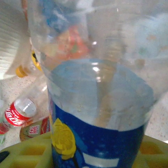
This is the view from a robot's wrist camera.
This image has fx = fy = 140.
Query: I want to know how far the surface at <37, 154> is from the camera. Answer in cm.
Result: 7.1
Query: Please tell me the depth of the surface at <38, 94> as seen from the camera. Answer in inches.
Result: 13.8
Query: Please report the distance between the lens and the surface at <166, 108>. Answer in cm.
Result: 24.7
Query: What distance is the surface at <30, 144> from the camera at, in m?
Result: 0.071
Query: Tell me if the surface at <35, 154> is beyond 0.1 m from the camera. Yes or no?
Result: No
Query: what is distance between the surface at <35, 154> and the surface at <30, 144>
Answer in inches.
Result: 0.2
